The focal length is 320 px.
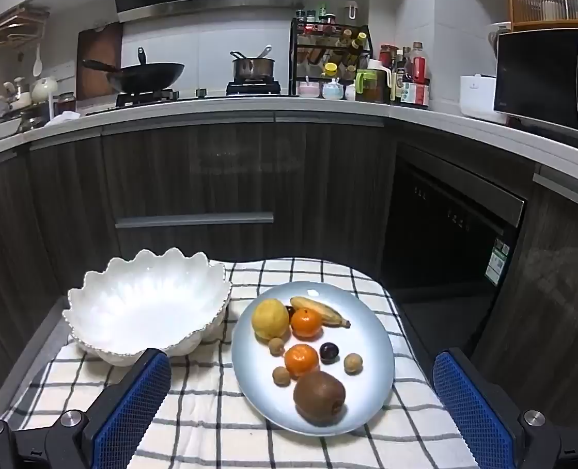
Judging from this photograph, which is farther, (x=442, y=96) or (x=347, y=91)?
(x=347, y=91)

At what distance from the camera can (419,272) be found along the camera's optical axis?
2.861 ft

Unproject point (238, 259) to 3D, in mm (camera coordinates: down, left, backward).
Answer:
(92, 184, -1161)

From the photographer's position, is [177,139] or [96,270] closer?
[177,139]

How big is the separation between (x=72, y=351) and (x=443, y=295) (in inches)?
32.34

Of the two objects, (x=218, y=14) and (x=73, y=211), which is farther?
(x=218, y=14)

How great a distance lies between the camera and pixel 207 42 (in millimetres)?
1306

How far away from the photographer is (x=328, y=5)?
1227 millimetres

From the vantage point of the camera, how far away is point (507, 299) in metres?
0.484

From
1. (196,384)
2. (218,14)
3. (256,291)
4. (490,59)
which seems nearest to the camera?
(196,384)

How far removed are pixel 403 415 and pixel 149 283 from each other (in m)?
0.497

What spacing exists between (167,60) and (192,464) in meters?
1.606

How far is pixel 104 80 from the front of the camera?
129.1 cm

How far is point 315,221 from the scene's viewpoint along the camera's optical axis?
3.687ft

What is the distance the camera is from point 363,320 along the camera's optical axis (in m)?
0.491

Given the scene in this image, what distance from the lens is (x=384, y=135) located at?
1.007 m

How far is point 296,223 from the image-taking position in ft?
3.684

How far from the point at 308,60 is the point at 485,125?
1.050 metres

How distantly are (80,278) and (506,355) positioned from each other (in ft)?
4.807

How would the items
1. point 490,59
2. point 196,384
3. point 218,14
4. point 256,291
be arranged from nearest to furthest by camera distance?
point 196,384
point 256,291
point 490,59
point 218,14

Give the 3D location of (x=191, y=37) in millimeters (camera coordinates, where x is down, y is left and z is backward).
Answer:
(-965, 480, -1285)

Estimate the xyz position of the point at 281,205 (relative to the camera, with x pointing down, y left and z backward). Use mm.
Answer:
(-101, 27, -1090)

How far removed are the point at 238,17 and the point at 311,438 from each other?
63.88 inches
